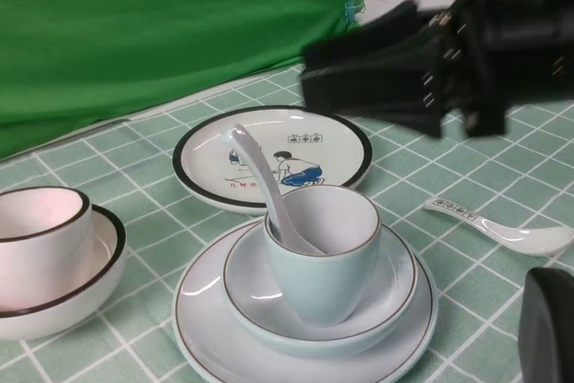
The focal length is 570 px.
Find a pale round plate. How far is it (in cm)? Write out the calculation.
Pixel: (316, 147)
Edges: (181, 182), (360, 129)
Apparent size = sqrt((360 - 181)^2 + (182 - 129)^2) = 187 px
Real size ≈ 19.1 cm
Distance from the camera = focal length * real size / apparent size = 570 * 19.1 / 187 = 58.2 cm
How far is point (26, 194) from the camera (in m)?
0.39
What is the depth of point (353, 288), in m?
0.35
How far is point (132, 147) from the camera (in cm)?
58.8
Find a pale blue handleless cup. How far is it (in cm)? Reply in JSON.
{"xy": [322, 280], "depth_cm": 33.7}
